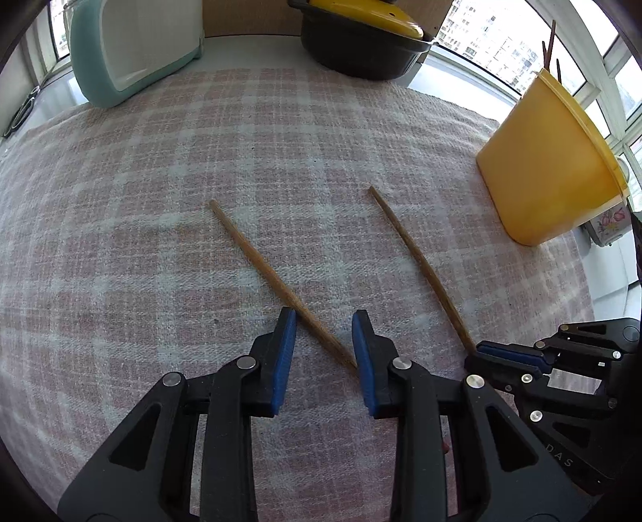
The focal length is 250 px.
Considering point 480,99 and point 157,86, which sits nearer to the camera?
point 157,86

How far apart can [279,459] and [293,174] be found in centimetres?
17.4

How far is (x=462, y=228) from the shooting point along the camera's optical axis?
0.591 ft

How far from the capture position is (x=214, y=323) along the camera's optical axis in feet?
0.38

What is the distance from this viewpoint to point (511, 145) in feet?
0.55

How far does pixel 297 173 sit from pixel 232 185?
4.5 centimetres

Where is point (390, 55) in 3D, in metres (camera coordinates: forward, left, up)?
(0.196, -0.074, 0.213)

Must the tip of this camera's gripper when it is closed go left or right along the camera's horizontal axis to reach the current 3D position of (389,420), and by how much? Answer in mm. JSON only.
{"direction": "right", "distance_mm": 39}

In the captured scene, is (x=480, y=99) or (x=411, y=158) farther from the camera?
(x=480, y=99)

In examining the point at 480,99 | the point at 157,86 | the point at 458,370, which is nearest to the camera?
the point at 458,370

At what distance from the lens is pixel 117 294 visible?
105mm

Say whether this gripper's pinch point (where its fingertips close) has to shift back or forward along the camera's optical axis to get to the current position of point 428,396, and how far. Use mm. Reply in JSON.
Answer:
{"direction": "back", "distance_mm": 69}

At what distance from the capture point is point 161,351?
0.10 m

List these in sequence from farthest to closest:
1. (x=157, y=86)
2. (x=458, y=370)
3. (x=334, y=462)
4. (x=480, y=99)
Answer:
(x=480, y=99) → (x=157, y=86) → (x=458, y=370) → (x=334, y=462)

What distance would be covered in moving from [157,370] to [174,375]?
54 mm

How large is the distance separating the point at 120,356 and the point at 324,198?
0.525 ft

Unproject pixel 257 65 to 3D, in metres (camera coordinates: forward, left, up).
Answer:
(0.210, 0.071, 0.208)

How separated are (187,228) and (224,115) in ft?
0.34

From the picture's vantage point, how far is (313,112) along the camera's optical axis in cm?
19.0

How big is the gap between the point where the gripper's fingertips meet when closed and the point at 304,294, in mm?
16

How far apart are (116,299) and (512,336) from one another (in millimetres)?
287

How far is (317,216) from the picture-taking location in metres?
0.15

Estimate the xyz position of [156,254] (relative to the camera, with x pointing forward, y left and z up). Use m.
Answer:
(0.120, 0.095, -0.001)

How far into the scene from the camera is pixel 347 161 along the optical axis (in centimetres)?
17.5

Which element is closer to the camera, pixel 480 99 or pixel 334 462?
pixel 334 462

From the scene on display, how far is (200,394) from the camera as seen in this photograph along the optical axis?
0.205 ft

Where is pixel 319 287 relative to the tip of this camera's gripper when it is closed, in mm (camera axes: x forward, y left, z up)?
(6, 1, 16)
